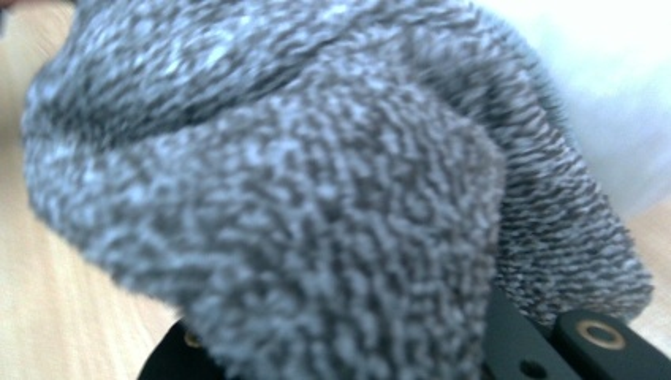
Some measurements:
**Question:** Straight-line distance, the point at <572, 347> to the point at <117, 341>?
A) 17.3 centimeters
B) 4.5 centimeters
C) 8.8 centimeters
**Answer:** A)

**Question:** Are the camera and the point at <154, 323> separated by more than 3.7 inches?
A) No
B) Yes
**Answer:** B)

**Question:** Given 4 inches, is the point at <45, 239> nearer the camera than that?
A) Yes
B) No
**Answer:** B)

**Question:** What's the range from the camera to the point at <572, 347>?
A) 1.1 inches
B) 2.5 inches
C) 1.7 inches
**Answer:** B)

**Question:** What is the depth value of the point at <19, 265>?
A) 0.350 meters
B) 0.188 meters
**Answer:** B)

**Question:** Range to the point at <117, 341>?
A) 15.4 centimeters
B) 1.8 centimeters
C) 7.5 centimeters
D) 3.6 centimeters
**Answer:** A)

